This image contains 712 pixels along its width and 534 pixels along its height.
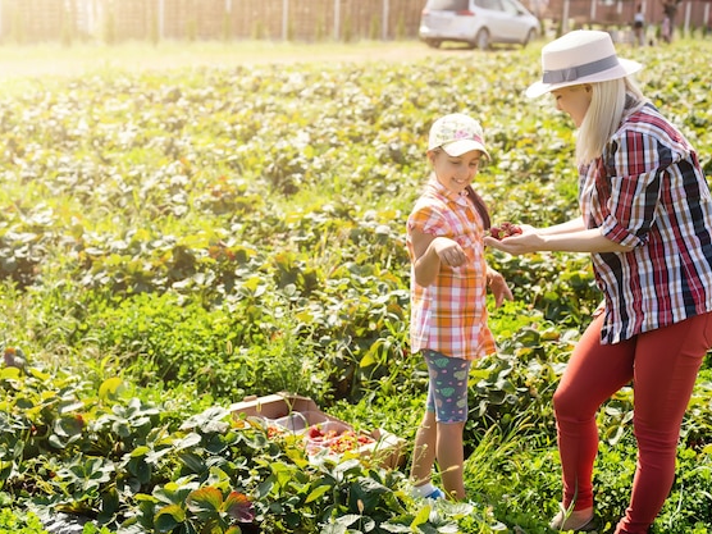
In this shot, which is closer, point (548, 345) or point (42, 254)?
point (548, 345)

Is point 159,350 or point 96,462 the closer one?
point 96,462

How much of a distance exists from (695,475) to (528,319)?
1574mm

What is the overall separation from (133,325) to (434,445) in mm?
2184

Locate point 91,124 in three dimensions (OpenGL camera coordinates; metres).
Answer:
(-2.74, 1.47, -11.03)

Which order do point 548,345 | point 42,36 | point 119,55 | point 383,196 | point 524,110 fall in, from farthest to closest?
point 42,36 → point 119,55 → point 524,110 → point 383,196 → point 548,345

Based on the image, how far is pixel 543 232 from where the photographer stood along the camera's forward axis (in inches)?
151

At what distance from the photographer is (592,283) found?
6012 mm

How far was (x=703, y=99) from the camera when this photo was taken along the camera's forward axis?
39.7 ft

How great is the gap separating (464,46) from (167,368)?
24146 mm

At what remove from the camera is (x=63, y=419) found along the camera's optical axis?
4.09m

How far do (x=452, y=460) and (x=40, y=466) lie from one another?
1.57 m

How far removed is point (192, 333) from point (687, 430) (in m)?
2.51

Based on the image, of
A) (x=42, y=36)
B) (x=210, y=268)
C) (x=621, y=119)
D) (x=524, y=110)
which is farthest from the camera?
(x=42, y=36)

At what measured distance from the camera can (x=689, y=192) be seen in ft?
11.4

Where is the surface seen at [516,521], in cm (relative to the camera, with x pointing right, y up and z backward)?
(58, -91, -381)

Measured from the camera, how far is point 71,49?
79.5 ft

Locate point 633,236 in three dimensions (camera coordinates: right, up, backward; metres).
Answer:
(0.90, 0.10, -3.45)

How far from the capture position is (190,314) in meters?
5.82

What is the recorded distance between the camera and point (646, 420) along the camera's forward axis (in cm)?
362

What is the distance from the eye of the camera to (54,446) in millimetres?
4023

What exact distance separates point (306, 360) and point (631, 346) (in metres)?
1.93

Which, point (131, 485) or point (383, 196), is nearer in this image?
point (131, 485)
